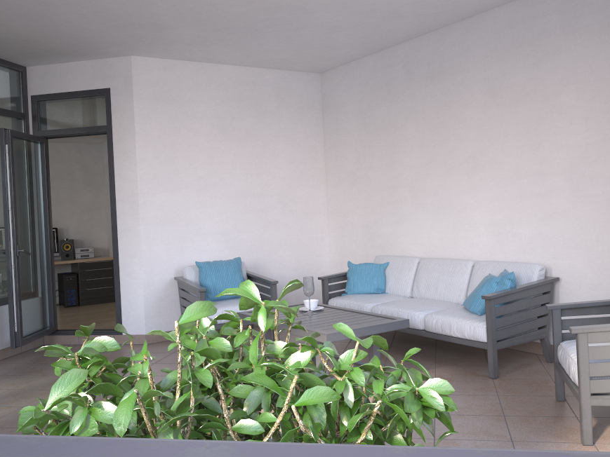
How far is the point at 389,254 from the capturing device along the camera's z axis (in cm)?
656

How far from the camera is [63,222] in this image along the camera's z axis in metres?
10.5

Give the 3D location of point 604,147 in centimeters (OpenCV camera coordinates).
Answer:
(217, -59, 449)

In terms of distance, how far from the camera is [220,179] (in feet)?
22.1

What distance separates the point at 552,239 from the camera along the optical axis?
4.90 meters

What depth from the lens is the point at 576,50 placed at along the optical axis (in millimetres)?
4618

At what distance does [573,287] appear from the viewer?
477 centimetres

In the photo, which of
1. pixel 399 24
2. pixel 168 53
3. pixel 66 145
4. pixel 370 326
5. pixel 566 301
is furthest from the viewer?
pixel 66 145

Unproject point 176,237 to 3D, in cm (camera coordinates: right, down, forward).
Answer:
(-133, 9, 645)

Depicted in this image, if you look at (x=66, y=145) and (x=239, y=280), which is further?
(x=66, y=145)

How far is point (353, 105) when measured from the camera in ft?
22.7

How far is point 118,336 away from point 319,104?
11.4ft

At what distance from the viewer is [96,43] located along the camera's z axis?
572 centimetres

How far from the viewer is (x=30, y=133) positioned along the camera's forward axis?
21.2ft

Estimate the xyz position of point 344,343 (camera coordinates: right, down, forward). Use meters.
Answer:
(0.37, 1.08, 5.85)

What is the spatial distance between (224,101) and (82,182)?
16.1 feet

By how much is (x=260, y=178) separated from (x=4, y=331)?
2990 mm

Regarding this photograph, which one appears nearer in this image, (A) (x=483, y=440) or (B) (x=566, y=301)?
(A) (x=483, y=440)

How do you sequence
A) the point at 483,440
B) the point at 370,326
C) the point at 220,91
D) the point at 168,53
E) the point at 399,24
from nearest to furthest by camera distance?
the point at 483,440, the point at 370,326, the point at 399,24, the point at 168,53, the point at 220,91

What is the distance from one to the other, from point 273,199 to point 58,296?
5234mm

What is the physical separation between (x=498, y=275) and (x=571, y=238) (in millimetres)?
634

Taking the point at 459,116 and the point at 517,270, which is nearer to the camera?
the point at 517,270

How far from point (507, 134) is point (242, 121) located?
116 inches
